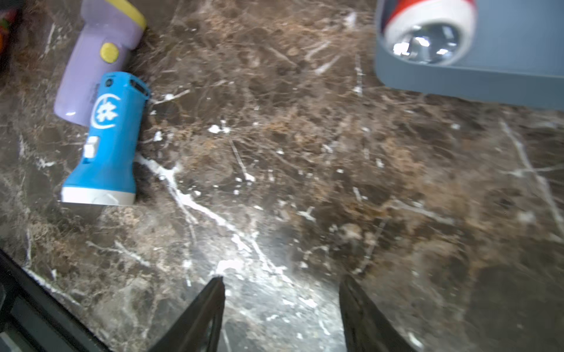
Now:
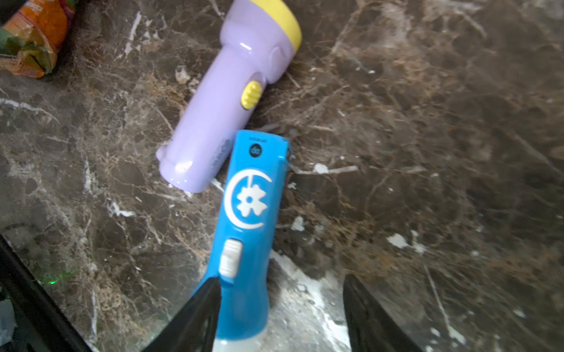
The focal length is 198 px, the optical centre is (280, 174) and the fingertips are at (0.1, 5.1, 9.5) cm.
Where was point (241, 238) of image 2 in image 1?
[99, 134]
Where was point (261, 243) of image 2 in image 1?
[115, 138]
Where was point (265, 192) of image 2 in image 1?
[116, 106]
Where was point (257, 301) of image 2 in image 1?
[115, 175]
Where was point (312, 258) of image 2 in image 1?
[167, 156]
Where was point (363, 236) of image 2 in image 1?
[195, 132]
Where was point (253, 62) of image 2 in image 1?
[103, 30]
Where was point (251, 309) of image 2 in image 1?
[107, 177]
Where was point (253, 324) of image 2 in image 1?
[107, 185]
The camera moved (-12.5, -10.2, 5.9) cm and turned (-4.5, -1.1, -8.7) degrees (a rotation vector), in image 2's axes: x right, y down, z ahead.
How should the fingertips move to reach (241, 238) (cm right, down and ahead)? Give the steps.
In image 1: (99, 134)
Lens distortion: small
With the camera's turn undone = (99, 134) rotated by (4.5, 1.1, 8.7) degrees = (111, 91)
Disparity in y = 91 - 238 = -147 px
Pixels from centre = 91 - 174 = -83 px
Depth = (focal length · move down - pixels from centre · move ahead) / disparity = (198 · (-10.2) - (-83) · 5.9) / (-147) = (-2019.6 - (-489.7)) / (-147) = -1529.9 / (-147) = 10.4 cm
Right of the camera ≈ -2.1 cm
Down from the camera ≈ 3.1 cm
Offset = (right, down, depth) - fingertips = (-2.1, 3.1, 10.4) - (0.1, 5.1, 9.5) = (-2.2, -2.0, 0.9) cm
Would the fingertips close on that exact spot? no
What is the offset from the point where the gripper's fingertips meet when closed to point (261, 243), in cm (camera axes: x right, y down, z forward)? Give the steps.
In image 1: (115, 138)
Lens distortion: small
With the camera's turn undone = (115, 138) rotated by (4.5, 1.1, 8.7) degrees = (126, 98)
Disparity in y = 98 - 243 = -145 px
Pixels from centre = 98 - 174 = -76 px
Depth = (focal length · move down - pixels from centre · move ahead) / disparity = (198 · (-10.2) - (-76) · 5.9) / (-145) = (-2019.6 - (-448.4)) / (-145) = -1571.2 / (-145) = 10.8 cm
Right of the camera ≈ -1.0 cm
Down from the camera ≈ 3.5 cm
Offset = (right, down, depth) - fingertips = (-1.0, 3.5, 10.8) - (0.1, 5.1, 9.5) = (-1.1, -1.6, 1.3) cm
Would the fingertips close on that exact spot? no
